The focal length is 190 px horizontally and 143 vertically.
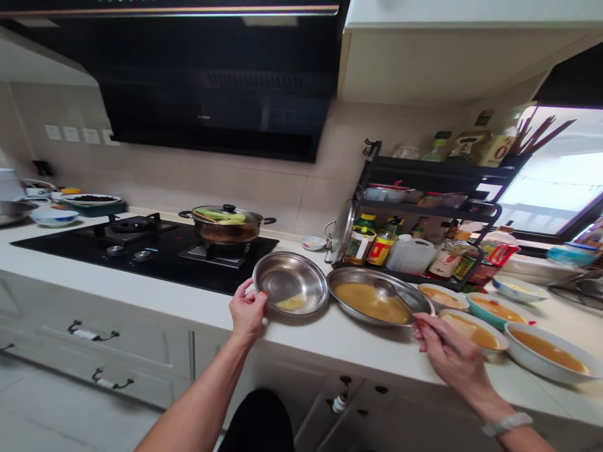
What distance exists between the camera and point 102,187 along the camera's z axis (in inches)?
45.41

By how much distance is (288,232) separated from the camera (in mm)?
934

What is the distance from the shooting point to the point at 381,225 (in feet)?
2.777

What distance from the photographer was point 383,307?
0.516 metres

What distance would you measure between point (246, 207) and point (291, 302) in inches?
29.22

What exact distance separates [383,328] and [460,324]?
0.570 feet

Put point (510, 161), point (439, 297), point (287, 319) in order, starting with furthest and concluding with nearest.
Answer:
1. point (510, 161)
2. point (439, 297)
3. point (287, 319)

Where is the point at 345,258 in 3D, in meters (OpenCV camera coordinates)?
(0.162, 0.160, 0.748)

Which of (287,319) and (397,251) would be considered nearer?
(287,319)

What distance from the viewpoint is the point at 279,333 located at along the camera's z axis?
0.399 m

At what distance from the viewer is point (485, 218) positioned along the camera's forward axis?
0.664 meters

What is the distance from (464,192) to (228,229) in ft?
2.769

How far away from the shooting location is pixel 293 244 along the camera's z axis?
868mm

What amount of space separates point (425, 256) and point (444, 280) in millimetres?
122

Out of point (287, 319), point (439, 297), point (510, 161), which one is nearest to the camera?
point (287, 319)

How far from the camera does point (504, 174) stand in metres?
0.652

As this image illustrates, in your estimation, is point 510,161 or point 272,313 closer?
point 272,313

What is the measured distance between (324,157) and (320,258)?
52.5cm

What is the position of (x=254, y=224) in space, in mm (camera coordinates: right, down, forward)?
(-161, -5, 638)

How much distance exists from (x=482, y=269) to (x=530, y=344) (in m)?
0.333

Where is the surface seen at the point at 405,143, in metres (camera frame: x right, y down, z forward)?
(0.329, -0.347, 0.652)

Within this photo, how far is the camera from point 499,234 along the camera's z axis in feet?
2.360
